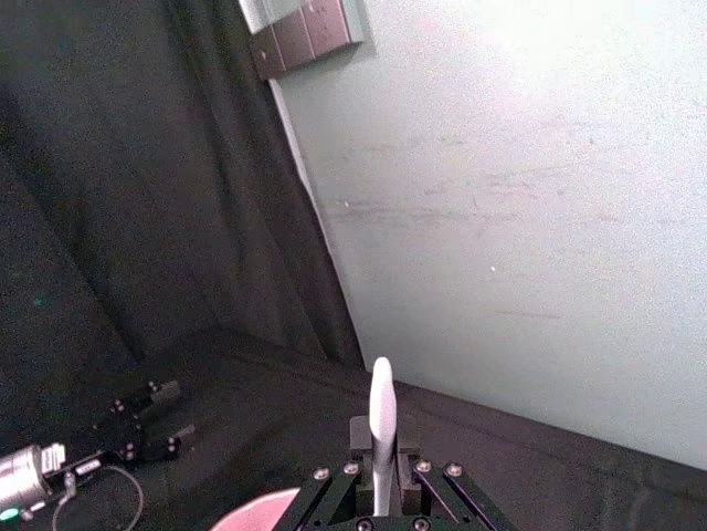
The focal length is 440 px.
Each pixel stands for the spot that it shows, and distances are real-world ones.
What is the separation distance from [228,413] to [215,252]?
1.296 ft

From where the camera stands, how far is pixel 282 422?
0.613m

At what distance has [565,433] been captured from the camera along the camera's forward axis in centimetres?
47.3

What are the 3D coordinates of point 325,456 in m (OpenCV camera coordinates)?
(-0.034, 0.234, 0.535)

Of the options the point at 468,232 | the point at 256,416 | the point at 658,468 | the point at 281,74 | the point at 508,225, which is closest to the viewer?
the point at 658,468

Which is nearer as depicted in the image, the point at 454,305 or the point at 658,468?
the point at 658,468

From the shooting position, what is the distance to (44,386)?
784 mm

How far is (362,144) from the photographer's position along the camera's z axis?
33.22 inches

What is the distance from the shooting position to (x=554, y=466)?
1.444ft

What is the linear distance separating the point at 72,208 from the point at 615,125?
882 millimetres

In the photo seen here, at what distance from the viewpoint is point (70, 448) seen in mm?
462

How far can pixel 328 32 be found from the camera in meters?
0.730

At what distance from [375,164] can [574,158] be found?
0.360m

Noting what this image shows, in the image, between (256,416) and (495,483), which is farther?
(256,416)

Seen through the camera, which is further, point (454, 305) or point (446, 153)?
point (454, 305)

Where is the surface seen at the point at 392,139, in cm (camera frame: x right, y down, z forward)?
(7.3, -23.2, 79.6)

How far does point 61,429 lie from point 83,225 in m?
0.364

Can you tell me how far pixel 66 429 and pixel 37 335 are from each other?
174 mm

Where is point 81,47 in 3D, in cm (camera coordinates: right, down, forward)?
(-46.8, -37.8, 74.2)

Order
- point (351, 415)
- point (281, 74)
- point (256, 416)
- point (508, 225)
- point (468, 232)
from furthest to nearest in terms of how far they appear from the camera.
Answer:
point (281, 74) → point (468, 232) → point (508, 225) → point (256, 416) → point (351, 415)

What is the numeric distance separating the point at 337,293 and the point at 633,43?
730mm

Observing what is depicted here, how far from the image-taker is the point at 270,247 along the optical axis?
0.989m

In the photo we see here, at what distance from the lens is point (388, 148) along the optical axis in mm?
812
